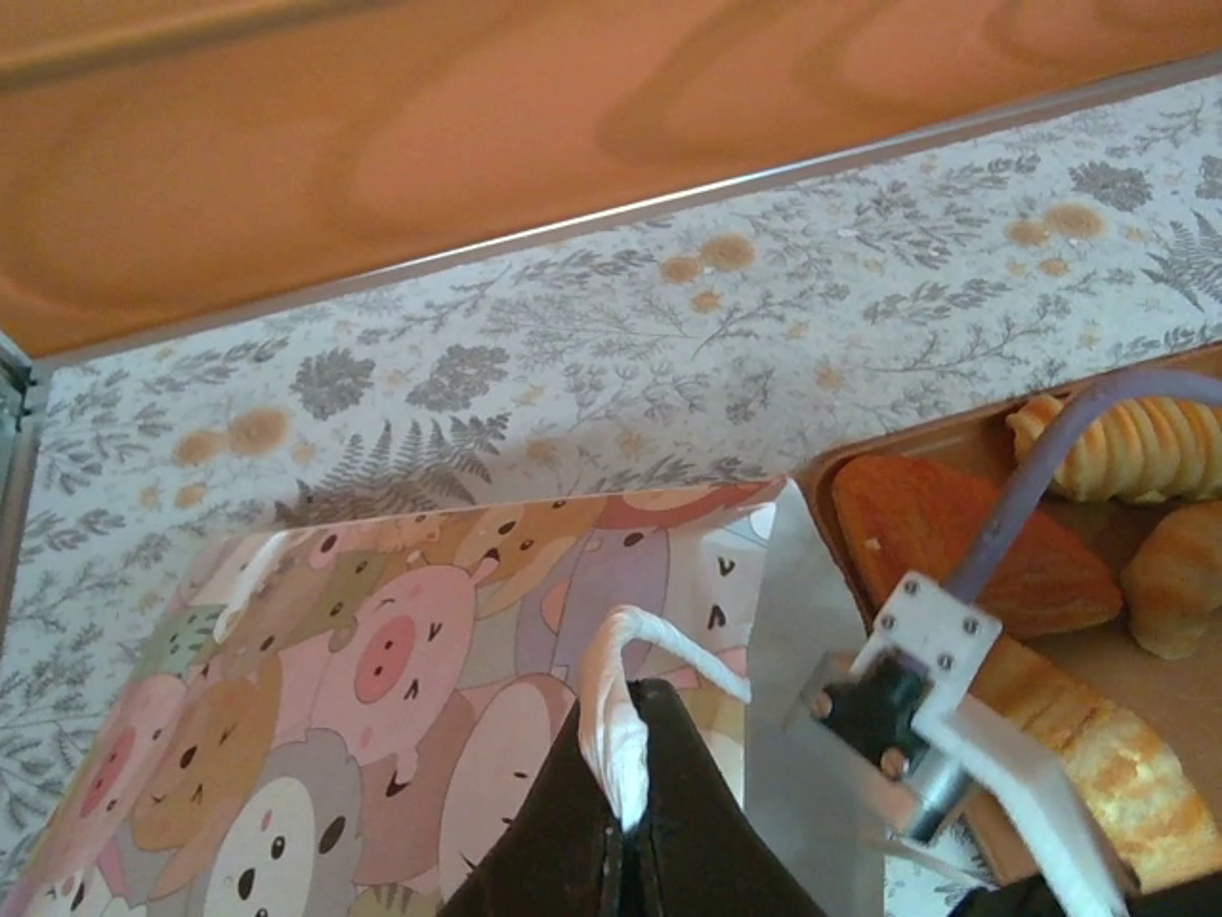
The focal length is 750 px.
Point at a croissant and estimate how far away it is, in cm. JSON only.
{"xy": [1173, 577], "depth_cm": 35.8}
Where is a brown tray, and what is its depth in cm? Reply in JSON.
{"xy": [1177, 696], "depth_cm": 35.3}
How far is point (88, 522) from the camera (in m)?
0.46
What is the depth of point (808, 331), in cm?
51.0
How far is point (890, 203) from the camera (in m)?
0.58
